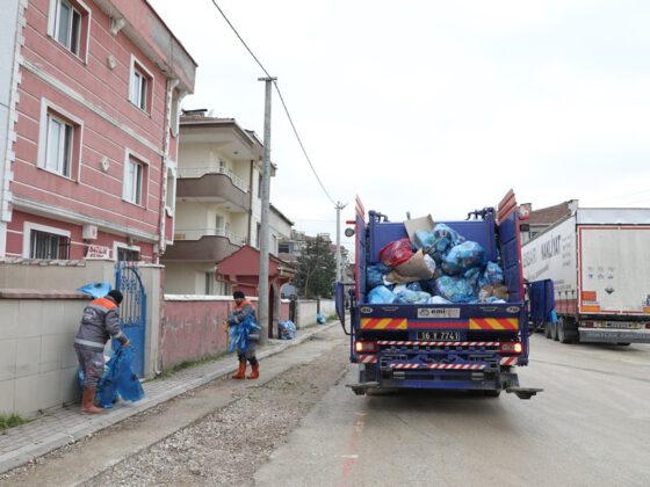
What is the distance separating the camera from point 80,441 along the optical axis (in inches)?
239

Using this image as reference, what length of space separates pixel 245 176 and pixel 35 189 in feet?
67.0

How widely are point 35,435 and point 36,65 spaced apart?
852 centimetres

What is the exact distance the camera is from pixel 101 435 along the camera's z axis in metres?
6.38

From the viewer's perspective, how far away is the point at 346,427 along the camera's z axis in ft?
23.0

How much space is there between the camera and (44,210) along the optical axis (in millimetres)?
11835

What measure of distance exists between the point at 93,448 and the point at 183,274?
69.0ft

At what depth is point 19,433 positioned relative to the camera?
6067mm

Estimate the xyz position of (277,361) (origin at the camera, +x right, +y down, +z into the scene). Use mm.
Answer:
(-1190, 2971, 14410)

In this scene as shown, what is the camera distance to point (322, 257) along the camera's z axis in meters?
58.0

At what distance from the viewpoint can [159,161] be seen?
1764cm

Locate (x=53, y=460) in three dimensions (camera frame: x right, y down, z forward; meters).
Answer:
(-2.60, 2.09, 5.36)

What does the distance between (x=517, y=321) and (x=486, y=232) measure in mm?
2146

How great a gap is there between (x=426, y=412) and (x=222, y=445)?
3125 millimetres

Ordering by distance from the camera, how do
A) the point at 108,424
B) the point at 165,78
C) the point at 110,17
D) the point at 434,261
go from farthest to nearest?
the point at 165,78
the point at 110,17
the point at 434,261
the point at 108,424

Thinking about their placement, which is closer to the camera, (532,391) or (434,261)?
(532,391)

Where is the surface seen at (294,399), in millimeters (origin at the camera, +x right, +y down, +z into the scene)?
(-484, 2441, 8948)

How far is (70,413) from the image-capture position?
23.4 feet

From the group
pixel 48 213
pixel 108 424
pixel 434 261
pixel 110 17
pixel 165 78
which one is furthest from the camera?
pixel 165 78

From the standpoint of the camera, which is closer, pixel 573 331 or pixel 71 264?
pixel 71 264

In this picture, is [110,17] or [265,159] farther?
[265,159]

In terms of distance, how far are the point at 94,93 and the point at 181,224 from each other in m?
13.9

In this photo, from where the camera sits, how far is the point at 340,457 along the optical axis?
18.6 ft
